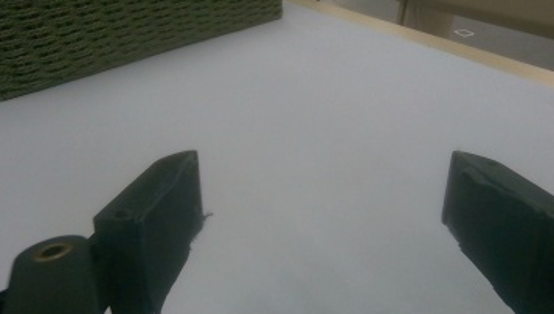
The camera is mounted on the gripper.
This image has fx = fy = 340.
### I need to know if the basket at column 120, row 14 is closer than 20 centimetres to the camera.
no

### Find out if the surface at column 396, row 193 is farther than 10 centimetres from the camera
yes

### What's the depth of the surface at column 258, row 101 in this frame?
That's 33.6 centimetres.

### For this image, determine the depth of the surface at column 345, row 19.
Looks like 51.3 centimetres.

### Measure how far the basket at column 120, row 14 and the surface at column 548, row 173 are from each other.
43.8 centimetres

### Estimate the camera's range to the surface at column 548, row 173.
Close to 24.7 centimetres.

